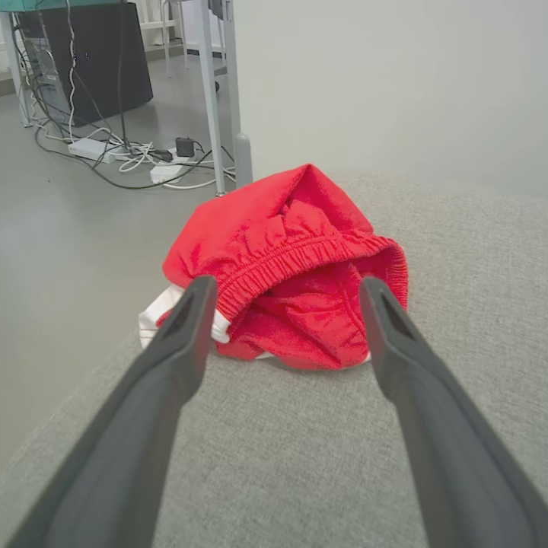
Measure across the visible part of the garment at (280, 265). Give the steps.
Real size ≈ 12.3 cm
Endpoints: (265, 355), (298, 167)
Apparent size = √((298 − 265)² + (355 − 167)²) = 191 px
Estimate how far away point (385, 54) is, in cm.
63.9
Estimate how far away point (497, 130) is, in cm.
61.9
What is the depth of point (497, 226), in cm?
33.0
